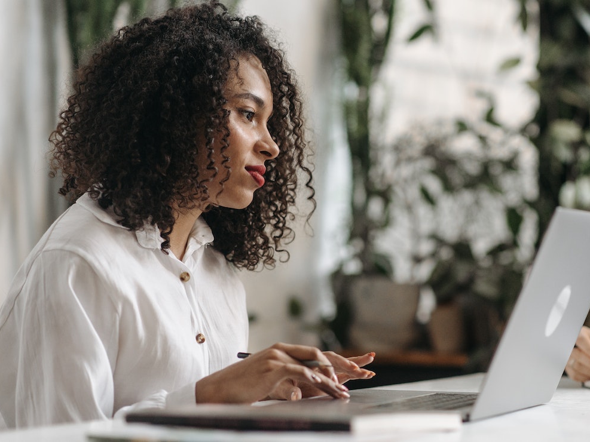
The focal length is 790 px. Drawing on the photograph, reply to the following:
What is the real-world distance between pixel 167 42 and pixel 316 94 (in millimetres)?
2230

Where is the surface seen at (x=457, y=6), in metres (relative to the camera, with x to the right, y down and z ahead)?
(0.82, -1.08, 4.00)

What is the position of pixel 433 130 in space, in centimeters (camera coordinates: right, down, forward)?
(59, -39, 340)

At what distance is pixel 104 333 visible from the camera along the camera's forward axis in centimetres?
123

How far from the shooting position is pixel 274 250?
6.65 feet

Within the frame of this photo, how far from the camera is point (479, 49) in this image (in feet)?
13.2

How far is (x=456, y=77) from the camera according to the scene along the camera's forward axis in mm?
4016

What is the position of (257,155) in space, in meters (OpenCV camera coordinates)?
(-0.07, -0.13, 1.52)

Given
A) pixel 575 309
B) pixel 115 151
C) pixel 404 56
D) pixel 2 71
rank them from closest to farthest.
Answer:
1. pixel 575 309
2. pixel 115 151
3. pixel 2 71
4. pixel 404 56

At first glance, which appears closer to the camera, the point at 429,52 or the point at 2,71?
the point at 2,71

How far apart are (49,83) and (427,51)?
2183mm

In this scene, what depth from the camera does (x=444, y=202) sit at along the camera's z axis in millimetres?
3580

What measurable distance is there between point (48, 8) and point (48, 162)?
1.51 feet

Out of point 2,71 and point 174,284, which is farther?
point 2,71

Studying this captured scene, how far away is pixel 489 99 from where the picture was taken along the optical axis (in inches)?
128

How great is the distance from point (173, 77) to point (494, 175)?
209 cm

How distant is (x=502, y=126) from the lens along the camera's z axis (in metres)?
3.16

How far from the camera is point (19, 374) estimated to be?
122cm

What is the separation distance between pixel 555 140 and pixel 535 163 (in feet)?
0.78

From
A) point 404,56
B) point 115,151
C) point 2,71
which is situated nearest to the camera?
point 115,151

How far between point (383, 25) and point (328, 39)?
0.27 metres

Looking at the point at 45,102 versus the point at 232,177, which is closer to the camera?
the point at 232,177

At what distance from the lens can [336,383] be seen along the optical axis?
1.15m
